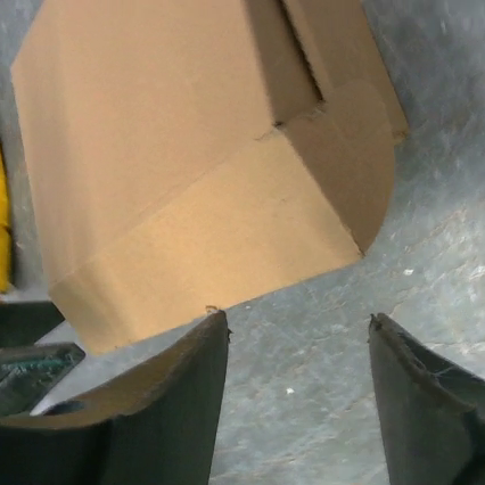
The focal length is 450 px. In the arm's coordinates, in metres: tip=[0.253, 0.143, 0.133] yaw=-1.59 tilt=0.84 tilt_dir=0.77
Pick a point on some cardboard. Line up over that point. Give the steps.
Cardboard: pixel (197, 179)
Going straight down, the gripper lands at: (440, 245)
Error right in the picture: about -0.070 m
Error up in the picture: about 0.041 m
Picture right, in the arm's axes = (cos(yaw), sin(yaw)) = (cos(-1.59), sin(-1.59)) = (-0.019, -1.000)
Picture up, in the arm's axes = (-sin(yaw), cos(yaw)) = (1.000, -0.019)
Move = error right * picture right + error up * picture up = -0.070 * (-0.019, -1.000) + 0.041 * (1.000, -0.019) = (0.042, 0.069) m
Target = tip + move = (0.253, 0.143) + (0.042, 0.069) = (0.295, 0.212) m
Length of the move = sqrt(0.042^2 + 0.069^2) = 0.081 m
Already lined up (within 0.02 m)? 0.081 >= 0.02, so no
